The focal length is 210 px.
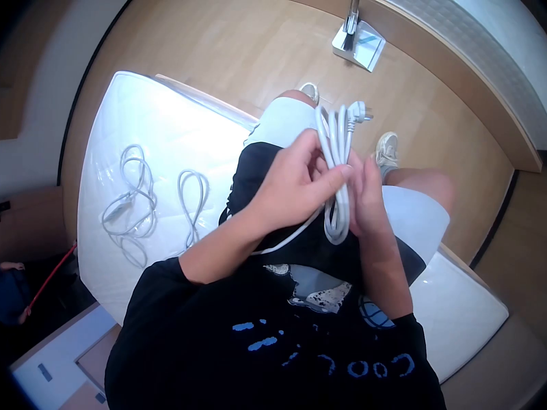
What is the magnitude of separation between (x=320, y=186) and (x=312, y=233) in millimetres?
164

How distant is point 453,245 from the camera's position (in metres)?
1.023

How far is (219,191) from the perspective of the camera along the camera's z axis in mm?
518

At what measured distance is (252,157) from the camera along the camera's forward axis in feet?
1.276

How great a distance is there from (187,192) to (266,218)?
1.212 feet

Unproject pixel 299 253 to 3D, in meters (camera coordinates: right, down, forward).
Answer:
(0.045, 0.085, 0.361)

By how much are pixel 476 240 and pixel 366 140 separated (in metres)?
1.427

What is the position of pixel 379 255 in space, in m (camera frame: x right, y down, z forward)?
(0.151, 0.073, 0.267)

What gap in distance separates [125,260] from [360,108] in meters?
0.855

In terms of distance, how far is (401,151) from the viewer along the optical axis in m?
0.788

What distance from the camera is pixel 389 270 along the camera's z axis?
267mm

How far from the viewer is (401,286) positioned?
27.9 cm

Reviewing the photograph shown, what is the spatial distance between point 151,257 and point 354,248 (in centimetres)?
59.6

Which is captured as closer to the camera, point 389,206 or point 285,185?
point 285,185

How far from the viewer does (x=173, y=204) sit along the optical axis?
52.8cm

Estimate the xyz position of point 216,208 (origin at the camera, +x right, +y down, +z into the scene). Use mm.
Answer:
(-147, 9, 530)

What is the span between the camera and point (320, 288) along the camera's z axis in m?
0.303

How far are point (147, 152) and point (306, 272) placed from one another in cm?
53.8

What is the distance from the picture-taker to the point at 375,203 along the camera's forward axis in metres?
0.226
